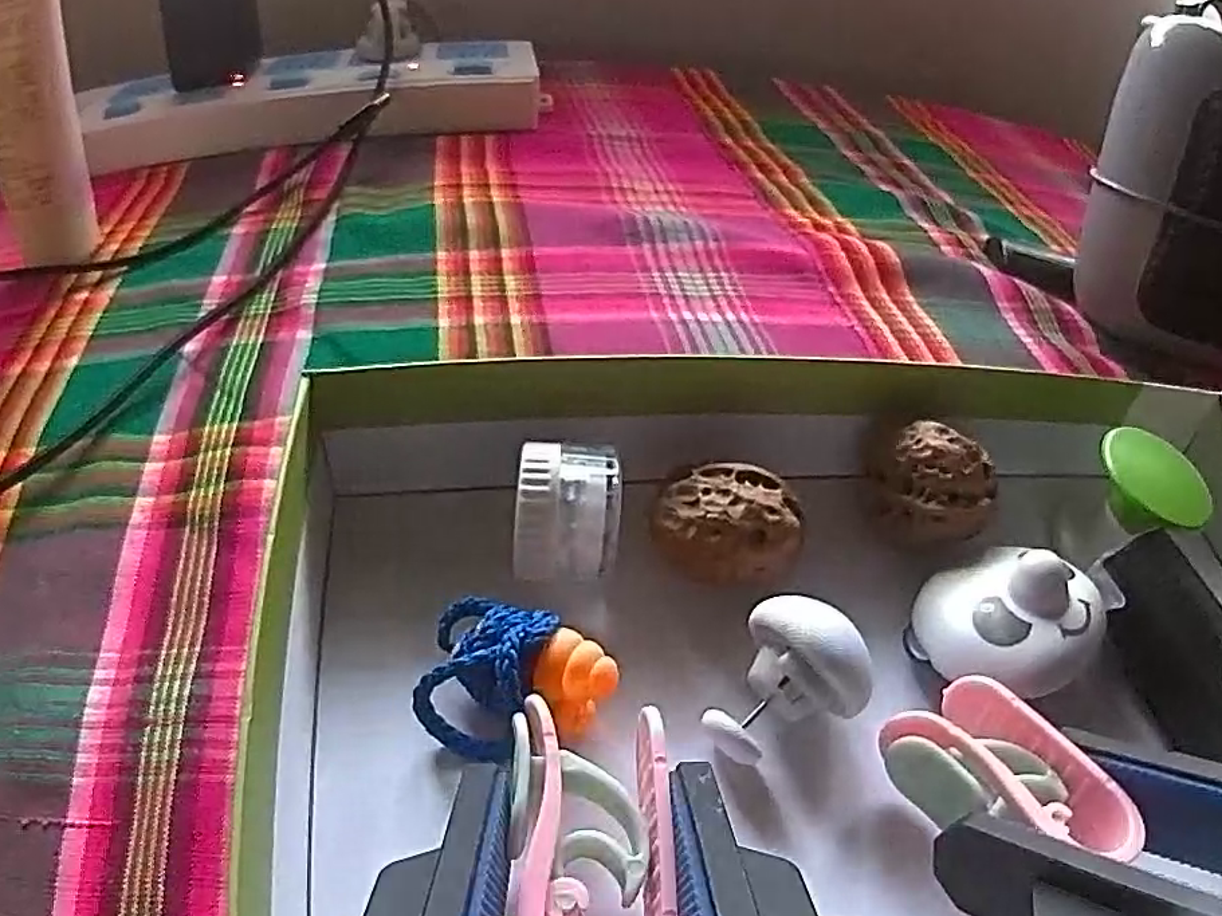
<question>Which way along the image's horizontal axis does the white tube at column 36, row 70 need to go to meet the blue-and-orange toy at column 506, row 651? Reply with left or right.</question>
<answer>right</answer>
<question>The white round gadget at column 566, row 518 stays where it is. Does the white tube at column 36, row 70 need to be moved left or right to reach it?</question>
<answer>right</answer>
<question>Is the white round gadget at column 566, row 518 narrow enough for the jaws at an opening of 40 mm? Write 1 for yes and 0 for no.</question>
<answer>1</answer>
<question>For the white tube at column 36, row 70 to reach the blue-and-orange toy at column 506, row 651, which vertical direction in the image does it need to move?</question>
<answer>down</answer>
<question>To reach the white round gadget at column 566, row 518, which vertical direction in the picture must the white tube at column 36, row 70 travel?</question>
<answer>down</answer>
